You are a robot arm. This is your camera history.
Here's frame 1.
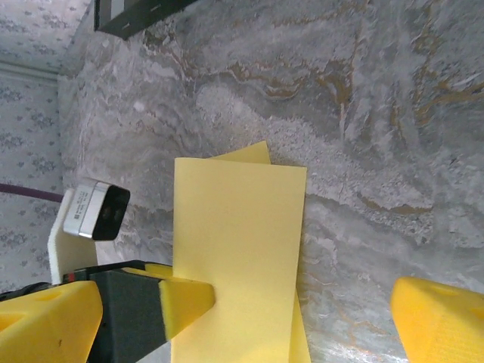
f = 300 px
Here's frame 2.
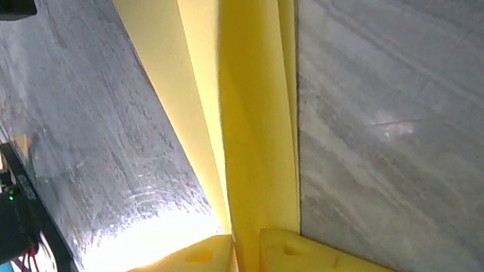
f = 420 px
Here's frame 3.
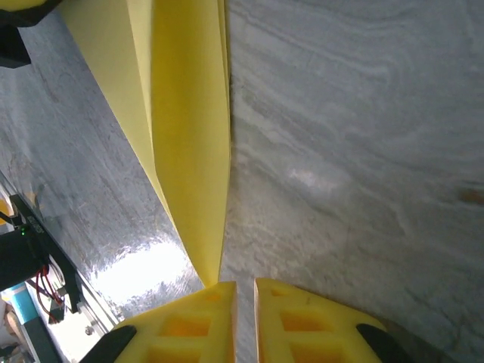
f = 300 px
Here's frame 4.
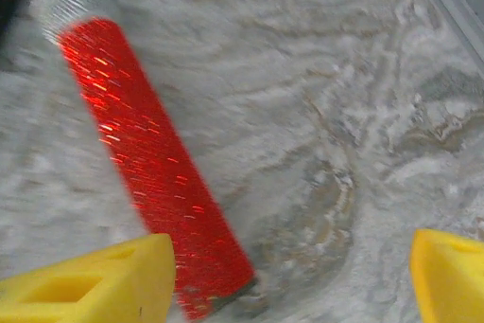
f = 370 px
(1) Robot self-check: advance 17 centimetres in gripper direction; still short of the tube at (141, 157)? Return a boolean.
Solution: false
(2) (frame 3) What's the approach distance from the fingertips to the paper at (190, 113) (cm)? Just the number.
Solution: 2.0
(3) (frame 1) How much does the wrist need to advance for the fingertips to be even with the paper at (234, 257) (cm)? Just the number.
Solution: 9.7
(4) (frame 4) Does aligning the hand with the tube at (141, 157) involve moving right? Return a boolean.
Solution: false
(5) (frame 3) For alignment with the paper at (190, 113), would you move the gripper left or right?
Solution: left
